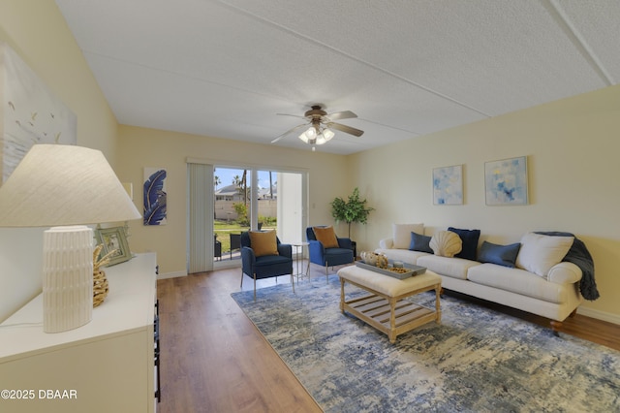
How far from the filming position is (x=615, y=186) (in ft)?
8.50

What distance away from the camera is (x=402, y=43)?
1925 millimetres

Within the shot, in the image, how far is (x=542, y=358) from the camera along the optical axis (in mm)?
2000

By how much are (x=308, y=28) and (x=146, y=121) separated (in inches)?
126

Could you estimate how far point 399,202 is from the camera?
493cm

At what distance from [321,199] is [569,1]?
470cm

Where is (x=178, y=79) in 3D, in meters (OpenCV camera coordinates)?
(-1.37, -1.32, 2.50)

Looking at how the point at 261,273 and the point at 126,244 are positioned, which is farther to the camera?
the point at 261,273

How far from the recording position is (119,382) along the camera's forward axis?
0.93 m

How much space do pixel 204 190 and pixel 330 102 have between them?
288cm

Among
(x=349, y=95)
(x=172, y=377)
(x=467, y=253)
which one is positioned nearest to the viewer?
(x=172, y=377)

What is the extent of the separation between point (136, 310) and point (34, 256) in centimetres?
67

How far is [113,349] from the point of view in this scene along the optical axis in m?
0.93

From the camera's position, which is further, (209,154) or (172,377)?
(209,154)

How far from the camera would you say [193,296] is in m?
3.35

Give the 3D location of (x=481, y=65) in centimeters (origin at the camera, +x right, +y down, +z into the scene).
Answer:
(161, -132, 224)

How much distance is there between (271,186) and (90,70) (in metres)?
3.46

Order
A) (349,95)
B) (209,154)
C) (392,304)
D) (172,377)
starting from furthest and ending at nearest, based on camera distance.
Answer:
(209,154) > (349,95) > (392,304) > (172,377)

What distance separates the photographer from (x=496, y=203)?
3.48 m

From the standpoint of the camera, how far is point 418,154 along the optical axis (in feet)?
15.0

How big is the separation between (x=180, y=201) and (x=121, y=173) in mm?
941

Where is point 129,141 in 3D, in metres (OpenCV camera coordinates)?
(-2.93, -1.06, 3.89)

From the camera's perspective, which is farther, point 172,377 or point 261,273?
point 261,273
